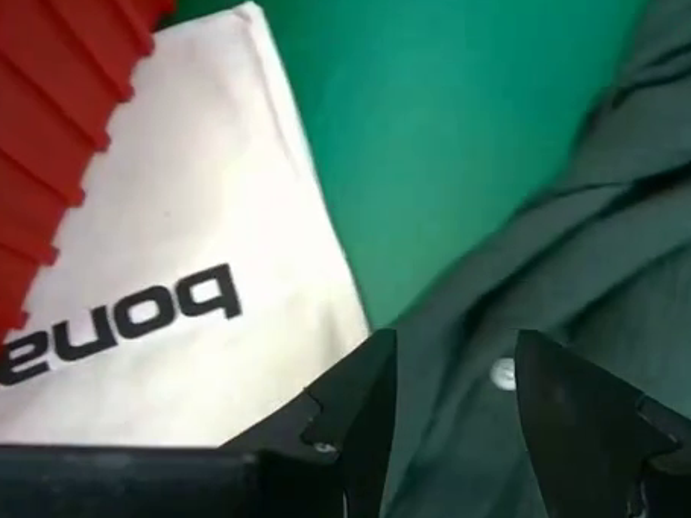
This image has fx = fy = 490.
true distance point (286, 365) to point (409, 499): 3.0 inches
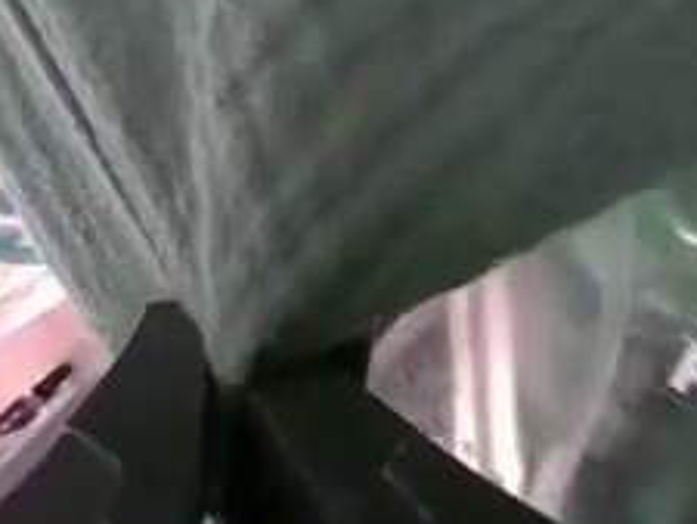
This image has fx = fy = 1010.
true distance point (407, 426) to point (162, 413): 0.7 inches
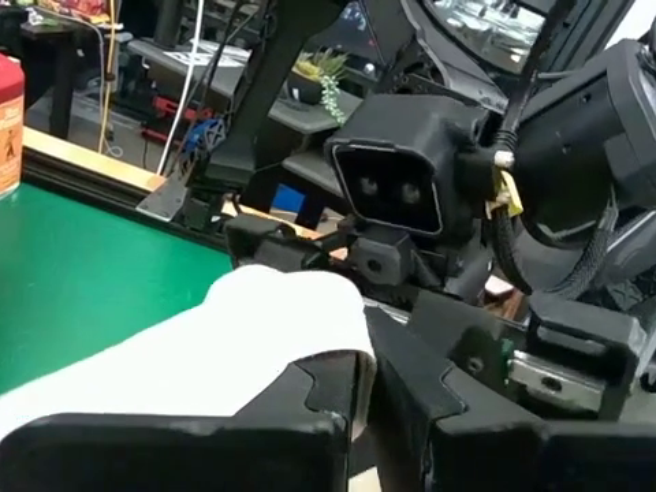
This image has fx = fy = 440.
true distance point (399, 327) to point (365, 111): 4.3 inches
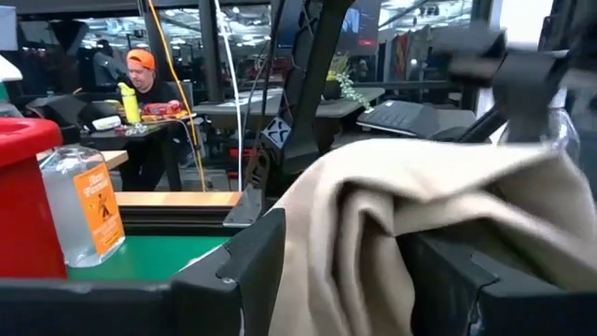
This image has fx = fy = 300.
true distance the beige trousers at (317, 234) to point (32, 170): 10.2 inches
